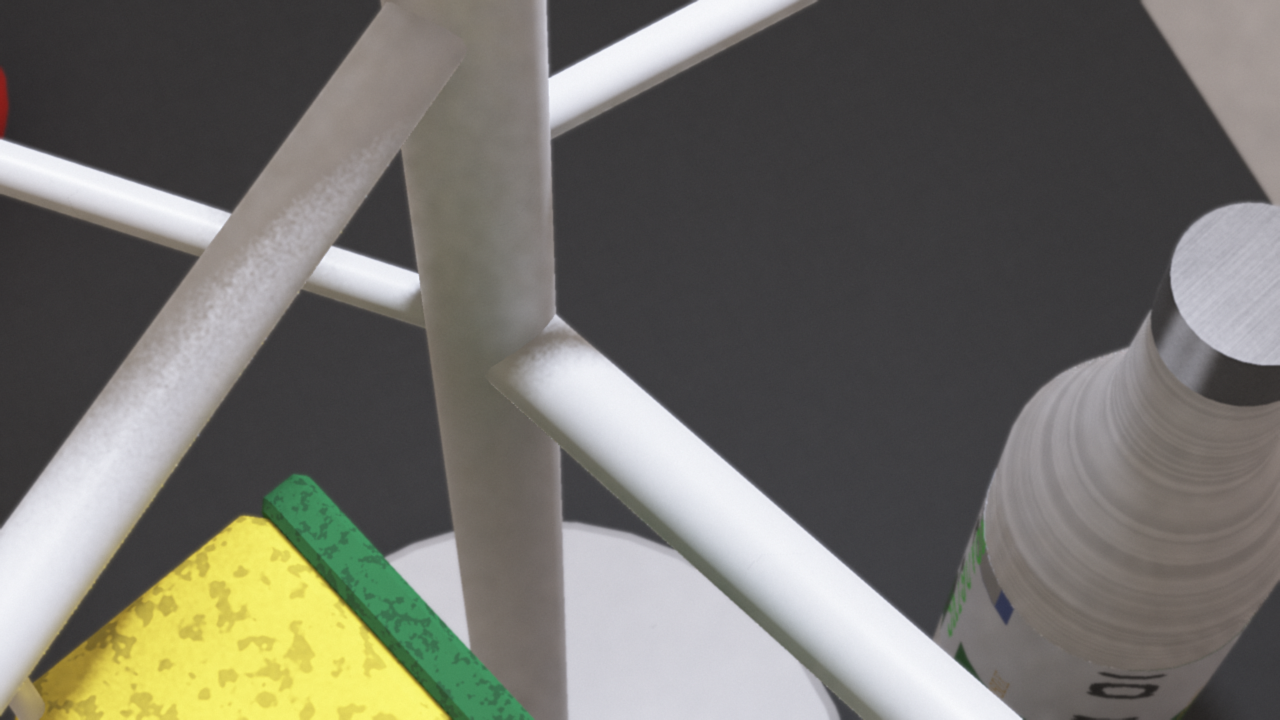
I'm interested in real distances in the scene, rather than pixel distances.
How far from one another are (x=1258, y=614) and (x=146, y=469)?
0.453m

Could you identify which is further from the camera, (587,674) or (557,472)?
(587,674)

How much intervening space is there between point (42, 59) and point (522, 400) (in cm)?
40.2

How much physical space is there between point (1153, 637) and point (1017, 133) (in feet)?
0.763

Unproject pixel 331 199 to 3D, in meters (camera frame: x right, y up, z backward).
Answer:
(-0.031, 0.016, -0.263)

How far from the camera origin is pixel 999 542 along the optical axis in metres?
0.521

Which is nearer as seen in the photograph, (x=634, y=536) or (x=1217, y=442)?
(x=1217, y=442)

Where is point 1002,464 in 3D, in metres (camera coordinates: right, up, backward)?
(0.072, -0.021, -0.517)

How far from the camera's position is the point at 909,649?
0.318 meters

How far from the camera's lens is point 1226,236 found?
17.09 inches

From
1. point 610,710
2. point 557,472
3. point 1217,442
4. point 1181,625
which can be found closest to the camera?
point 557,472

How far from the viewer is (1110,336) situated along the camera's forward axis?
0.682 meters

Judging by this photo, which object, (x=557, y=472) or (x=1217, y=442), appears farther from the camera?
(x=1217, y=442)

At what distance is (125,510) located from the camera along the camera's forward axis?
0.247 metres

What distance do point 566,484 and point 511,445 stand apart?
28.7cm

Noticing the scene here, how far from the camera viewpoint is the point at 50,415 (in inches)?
26.29

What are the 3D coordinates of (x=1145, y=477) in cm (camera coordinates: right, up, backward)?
(9.2, -2.1, -47.4)

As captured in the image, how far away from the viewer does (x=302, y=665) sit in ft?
0.868

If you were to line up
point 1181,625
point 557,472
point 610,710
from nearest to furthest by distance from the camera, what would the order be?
1. point 557,472
2. point 1181,625
3. point 610,710

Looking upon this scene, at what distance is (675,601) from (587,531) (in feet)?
0.093

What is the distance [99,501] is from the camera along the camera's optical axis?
0.805 ft

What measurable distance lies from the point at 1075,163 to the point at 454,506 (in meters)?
0.337

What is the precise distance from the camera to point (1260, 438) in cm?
45.6
